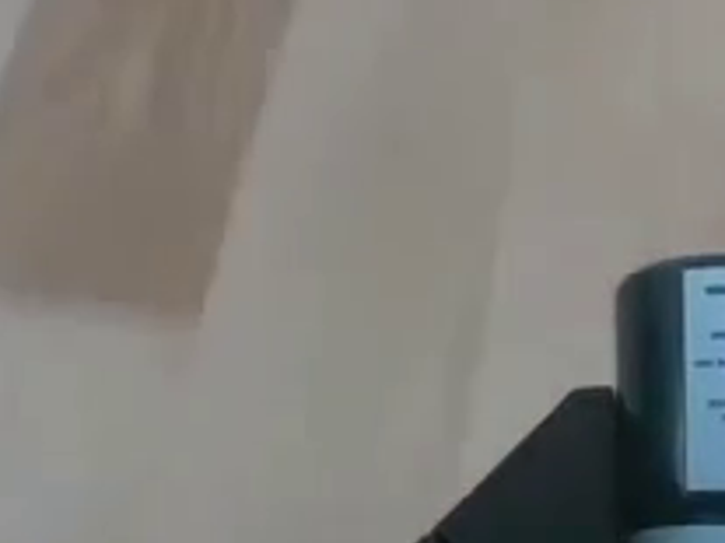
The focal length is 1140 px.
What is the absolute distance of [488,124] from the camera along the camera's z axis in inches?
8.02

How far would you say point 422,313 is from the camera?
18.8 centimetres

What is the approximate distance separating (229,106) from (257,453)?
0.07 m

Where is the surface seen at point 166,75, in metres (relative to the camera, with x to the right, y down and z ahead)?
(-0.034, -0.035, 0.215)

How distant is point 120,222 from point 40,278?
15mm

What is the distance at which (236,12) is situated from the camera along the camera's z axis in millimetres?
220

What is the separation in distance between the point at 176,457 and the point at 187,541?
1.3 centimetres

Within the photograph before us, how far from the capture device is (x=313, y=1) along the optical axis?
22.0cm

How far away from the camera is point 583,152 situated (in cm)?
19.9

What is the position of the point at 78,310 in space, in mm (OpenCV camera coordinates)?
(-44, 6, 195)

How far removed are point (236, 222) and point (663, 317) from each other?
0.11m

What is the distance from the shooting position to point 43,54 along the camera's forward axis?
8.67 inches

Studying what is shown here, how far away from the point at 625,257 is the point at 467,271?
0.03 meters

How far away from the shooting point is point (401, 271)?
192 mm

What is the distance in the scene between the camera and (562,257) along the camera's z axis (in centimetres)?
19.0

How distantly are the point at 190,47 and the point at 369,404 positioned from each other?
78mm

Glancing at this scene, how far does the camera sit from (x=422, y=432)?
0.18m

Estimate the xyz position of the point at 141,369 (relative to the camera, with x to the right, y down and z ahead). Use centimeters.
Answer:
(-3.3, 1.5, 18.9)
